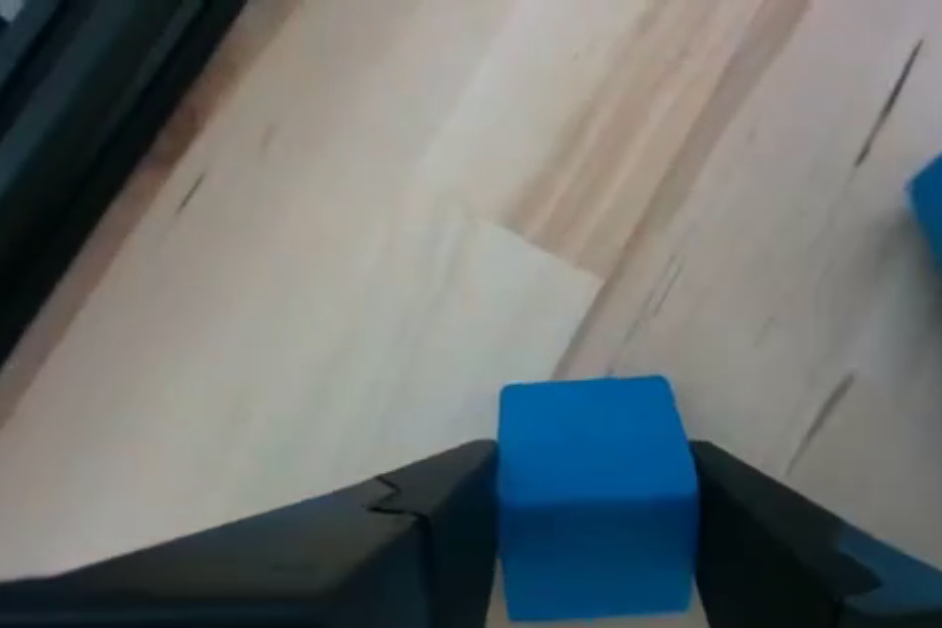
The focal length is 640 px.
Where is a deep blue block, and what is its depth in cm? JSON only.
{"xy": [598, 478], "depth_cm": 9.0}
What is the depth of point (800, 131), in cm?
10.9
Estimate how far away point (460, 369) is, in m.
0.108
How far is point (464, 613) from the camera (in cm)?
7.6
